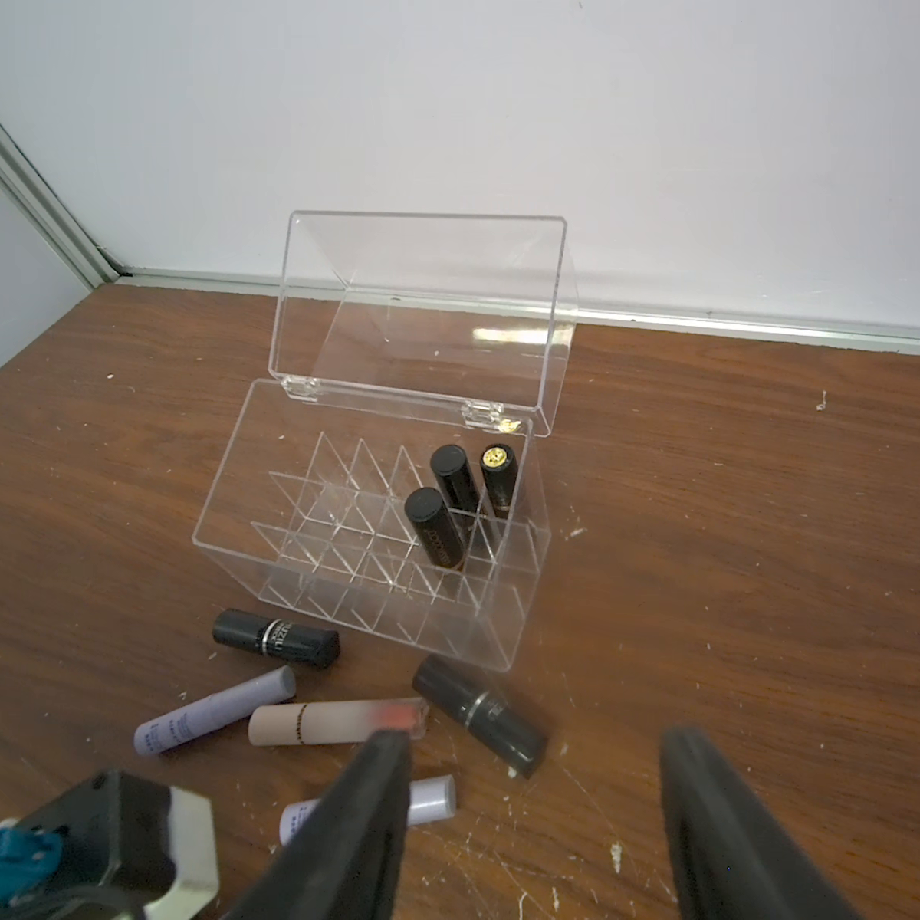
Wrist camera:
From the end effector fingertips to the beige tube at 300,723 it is 23.1 centimeters.
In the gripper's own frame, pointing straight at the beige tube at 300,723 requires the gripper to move down.
